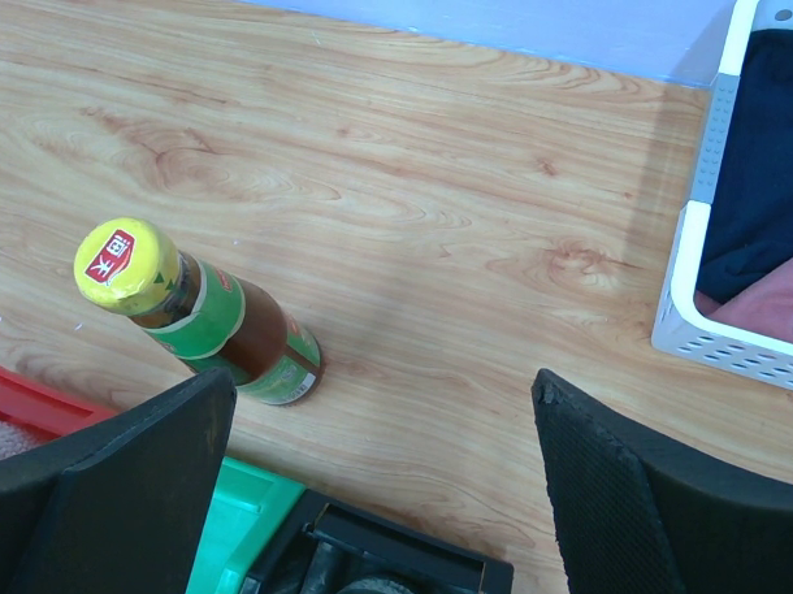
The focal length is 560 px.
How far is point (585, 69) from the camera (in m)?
0.404
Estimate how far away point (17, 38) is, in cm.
48.1
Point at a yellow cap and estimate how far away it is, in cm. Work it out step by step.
Position in the image: (126, 256)
Endpoints: (82, 243), (170, 287)
Span in pixels = sqrt((170 - 82)^2 + (287 - 243)^2) = 98 px
Actual span: about 3.3 cm
Distance = focal length * actual span / span in pixels = 560 * 3.3 / 98 = 18.9 cm
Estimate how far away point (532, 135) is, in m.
0.394
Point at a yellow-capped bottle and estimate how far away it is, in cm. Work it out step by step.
Position in the image: (203, 311)
Endpoints: (176, 353), (224, 272)
Span in pixels = sqrt((224 - 176)^2 + (353 - 272)^2) = 94 px
Actual span: about 3.8 cm
Distance = focal length * actual span / span in pixels = 560 * 3.8 / 94 = 22.6 cm
